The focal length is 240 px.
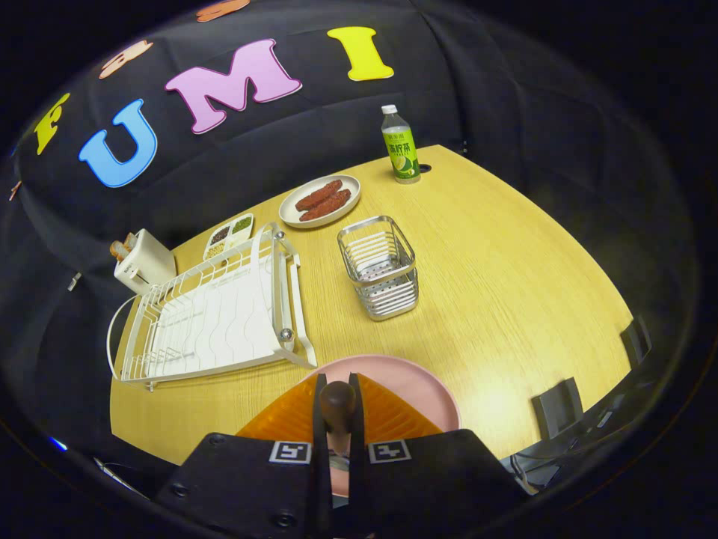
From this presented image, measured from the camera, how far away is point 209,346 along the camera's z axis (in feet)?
1.151

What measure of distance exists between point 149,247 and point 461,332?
725 millimetres

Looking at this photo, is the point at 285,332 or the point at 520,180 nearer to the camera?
the point at 285,332

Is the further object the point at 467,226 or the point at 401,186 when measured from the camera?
the point at 401,186

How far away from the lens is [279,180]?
27.20 inches

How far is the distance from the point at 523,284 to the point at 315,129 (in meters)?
0.689

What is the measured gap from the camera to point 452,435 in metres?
0.064

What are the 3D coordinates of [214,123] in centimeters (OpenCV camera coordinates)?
(-39.9, -49.2, 48.3)

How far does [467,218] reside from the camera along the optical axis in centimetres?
38.8

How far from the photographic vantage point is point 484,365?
0.228 m

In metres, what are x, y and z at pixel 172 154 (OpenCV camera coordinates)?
(-0.549, -0.412, 0.493)

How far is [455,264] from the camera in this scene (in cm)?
33.2

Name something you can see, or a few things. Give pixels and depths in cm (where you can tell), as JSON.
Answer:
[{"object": "table", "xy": [514, 269], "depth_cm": 29.5}, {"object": "pink plate", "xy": [420, 385], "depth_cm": 22.2}, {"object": "green bottle", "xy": [400, 146], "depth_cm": 42.6}, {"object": "white wire dish rack", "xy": [215, 314]}, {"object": "white toaster", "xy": [143, 260], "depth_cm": 43.2}, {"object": "small divided tray", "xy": [229, 233], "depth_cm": 56.8}]

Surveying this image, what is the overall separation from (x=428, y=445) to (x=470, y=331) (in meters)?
0.229

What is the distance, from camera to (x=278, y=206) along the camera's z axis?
1.990 feet

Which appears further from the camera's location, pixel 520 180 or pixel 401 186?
pixel 520 180

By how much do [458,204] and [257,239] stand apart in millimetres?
353

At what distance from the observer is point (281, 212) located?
1.738 ft
